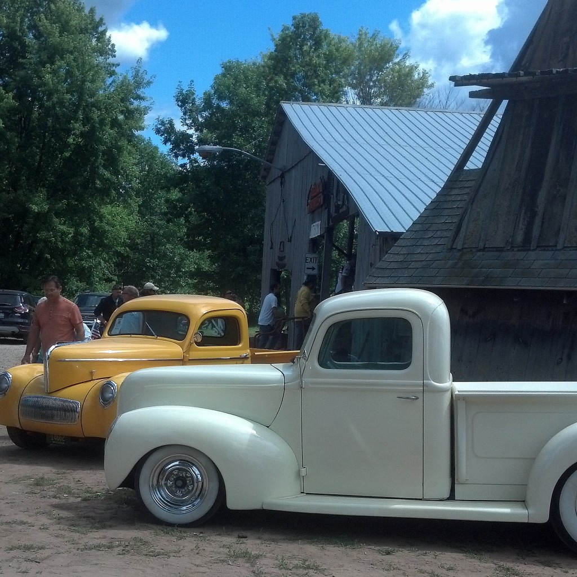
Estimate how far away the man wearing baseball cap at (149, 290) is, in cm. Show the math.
Opposite edges: (139, 290), (159, 290)
Actual size: about 30.3 cm
Size in pixels = 159 - 139 = 20 px
Focal length: about 780 px
Distance = focal length * actual size / size in pixels = 780 * 30.3 / 20 = 1181.7 cm
